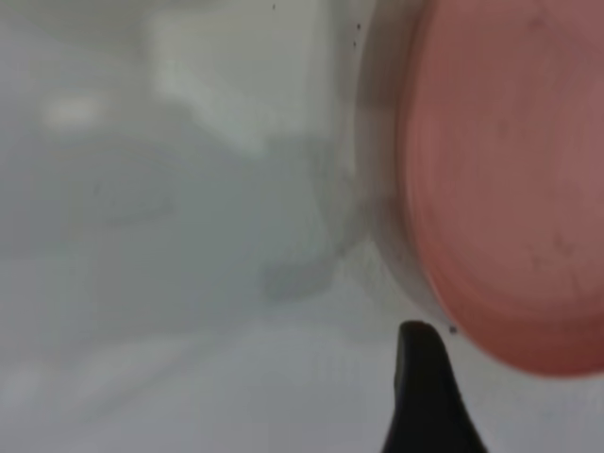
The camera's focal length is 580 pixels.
Q: Give an estimate of the distance between the plate at (510,179) and the spot at (313,150). I need it in centimetres.
A: 8.0
Q: Which of the two, the spot at (156,68) or the spot at (394,226), is further from the camera?
A: spot at (394,226)
Q: How far does the camera sit from the plate at (510,179) in centimetres?
A: 22.3
Q: I'd like the distance from the camera to the spot at (313,150). I need it in centimetres.
A: 19.8
Q: please estimate depth for the spot at (391,107)
I need it in centimetres.
A: 20.3
